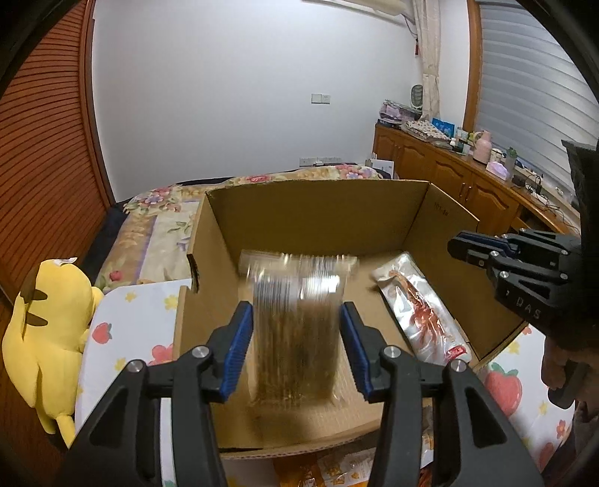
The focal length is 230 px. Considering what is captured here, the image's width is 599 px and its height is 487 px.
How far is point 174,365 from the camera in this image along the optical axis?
64 mm

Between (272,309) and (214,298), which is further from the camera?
(214,298)

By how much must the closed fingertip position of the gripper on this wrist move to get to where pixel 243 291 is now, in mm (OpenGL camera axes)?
(-67, -19, -150)

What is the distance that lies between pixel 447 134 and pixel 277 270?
1992mm

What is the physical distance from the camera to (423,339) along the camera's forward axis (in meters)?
0.215

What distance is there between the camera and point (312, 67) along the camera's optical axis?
145.0 centimetres

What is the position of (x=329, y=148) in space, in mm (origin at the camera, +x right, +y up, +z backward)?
(295, 938, -1987)

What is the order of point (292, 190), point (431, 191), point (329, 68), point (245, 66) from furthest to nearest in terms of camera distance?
point (329, 68) > point (245, 66) > point (431, 191) > point (292, 190)

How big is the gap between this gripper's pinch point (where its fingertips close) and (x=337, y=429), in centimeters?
13.1

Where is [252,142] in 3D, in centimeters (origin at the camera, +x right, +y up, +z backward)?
(-38.2, 90.0, -177.8)

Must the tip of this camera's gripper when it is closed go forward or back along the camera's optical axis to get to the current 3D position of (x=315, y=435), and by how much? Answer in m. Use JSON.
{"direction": "forward", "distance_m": 0.020}

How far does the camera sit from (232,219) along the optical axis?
254 millimetres

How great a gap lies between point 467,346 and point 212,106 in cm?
197.9

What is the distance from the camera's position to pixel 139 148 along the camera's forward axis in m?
1.470

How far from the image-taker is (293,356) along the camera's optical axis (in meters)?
0.113

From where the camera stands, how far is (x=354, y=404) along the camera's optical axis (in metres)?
0.174

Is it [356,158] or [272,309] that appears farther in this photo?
[356,158]

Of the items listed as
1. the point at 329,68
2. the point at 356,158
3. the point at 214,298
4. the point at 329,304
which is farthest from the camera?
the point at 356,158

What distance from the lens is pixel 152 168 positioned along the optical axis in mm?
1622

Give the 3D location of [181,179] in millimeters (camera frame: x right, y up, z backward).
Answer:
(-1028, 612, -1786)

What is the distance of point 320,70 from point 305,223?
188.9cm

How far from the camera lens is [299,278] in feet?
0.391

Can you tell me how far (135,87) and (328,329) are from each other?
6.884 feet

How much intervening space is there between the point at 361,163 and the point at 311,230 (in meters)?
2.151

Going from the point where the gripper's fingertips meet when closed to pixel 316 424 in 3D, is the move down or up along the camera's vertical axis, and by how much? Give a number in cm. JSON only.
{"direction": "down", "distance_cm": 11.9}

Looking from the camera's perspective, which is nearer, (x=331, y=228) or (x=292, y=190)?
(x=292, y=190)

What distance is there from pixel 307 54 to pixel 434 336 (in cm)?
202.6
